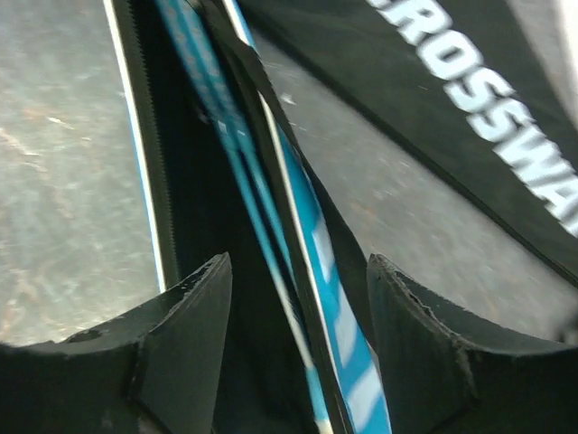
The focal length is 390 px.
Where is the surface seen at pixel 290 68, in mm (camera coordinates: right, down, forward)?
(2, -141, 372)

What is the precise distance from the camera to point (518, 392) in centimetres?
5.0

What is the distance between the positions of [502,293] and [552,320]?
0.08 m

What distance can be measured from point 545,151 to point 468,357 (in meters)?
0.42

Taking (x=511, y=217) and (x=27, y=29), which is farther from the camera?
(x=511, y=217)

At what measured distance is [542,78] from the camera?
1.270ft

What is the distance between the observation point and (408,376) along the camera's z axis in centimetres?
9.4

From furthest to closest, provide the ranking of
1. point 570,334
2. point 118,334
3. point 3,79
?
point 570,334 → point 3,79 → point 118,334

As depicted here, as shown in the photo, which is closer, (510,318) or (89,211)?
(89,211)

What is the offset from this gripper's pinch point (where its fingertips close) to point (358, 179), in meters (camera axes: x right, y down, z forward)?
(0.064, -0.054, 0.235)

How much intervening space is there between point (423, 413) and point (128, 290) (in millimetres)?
305

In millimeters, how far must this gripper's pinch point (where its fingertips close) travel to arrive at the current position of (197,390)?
62

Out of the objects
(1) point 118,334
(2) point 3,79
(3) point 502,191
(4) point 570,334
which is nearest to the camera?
(1) point 118,334

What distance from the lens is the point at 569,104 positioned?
447 mm

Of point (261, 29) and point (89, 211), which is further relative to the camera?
point (261, 29)

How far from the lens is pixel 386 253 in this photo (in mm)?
389

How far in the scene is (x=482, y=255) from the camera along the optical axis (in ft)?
1.35

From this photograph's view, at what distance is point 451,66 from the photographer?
0.37m

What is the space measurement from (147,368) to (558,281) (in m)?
0.50

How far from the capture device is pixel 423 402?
0.08 metres

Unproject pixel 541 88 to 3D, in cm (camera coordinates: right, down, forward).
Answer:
(25.9, -13.2, 38.7)

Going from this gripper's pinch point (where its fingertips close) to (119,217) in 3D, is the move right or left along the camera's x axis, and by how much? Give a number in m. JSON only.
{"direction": "left", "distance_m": 0.148}

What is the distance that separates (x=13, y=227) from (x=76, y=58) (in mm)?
148

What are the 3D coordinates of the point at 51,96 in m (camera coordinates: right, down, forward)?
(-0.195, -0.100, 0.328)

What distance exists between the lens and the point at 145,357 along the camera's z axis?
0.07 meters

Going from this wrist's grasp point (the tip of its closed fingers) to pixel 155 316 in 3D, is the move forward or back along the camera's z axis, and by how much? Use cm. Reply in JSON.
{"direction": "back", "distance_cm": 6.0}

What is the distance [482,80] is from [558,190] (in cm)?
14.5
